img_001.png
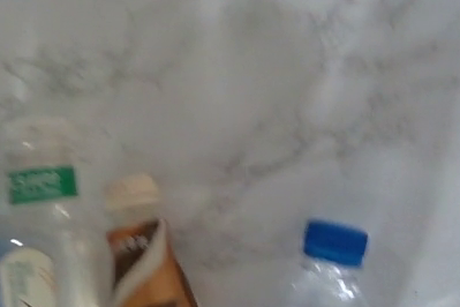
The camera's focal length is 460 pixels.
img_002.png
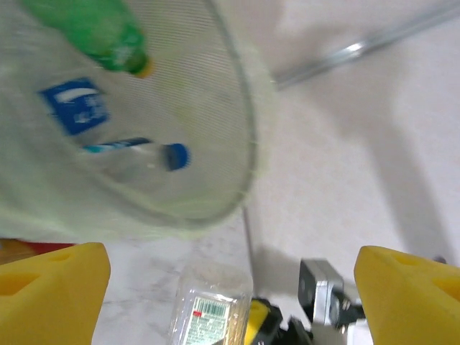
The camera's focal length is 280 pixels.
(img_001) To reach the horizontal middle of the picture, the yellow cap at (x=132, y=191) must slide right.
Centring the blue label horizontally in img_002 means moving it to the right.
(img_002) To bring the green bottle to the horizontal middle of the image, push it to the right.
